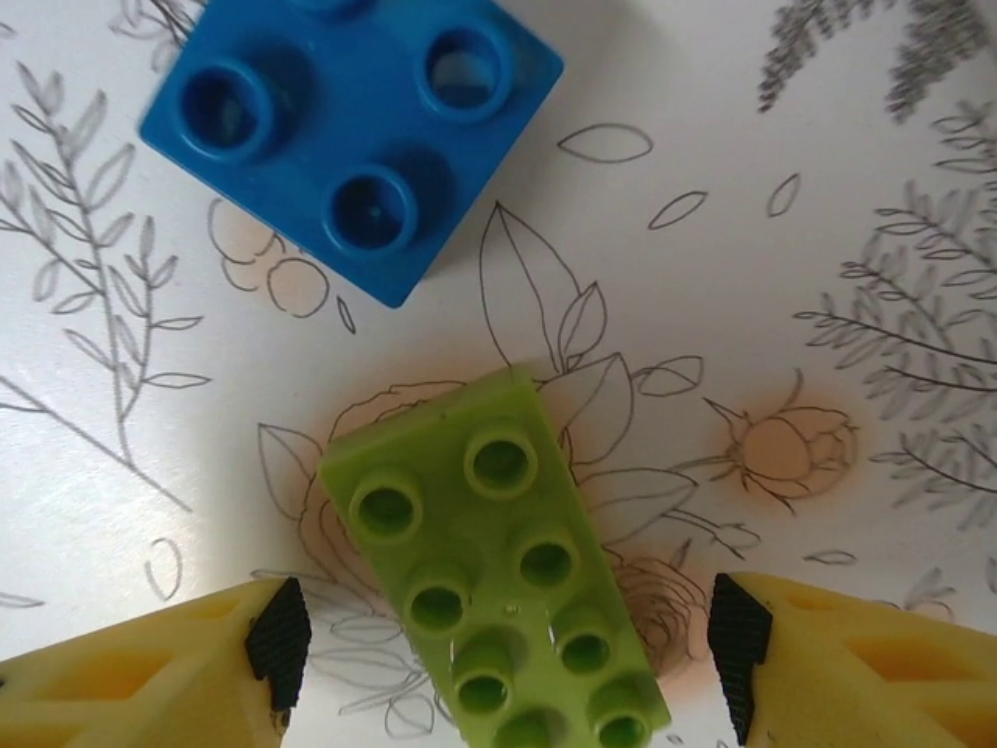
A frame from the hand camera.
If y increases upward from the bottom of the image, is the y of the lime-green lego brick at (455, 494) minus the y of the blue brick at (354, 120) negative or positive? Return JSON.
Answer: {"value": "negative"}
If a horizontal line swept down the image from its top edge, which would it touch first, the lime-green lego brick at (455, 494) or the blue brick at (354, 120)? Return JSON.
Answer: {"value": "the blue brick"}
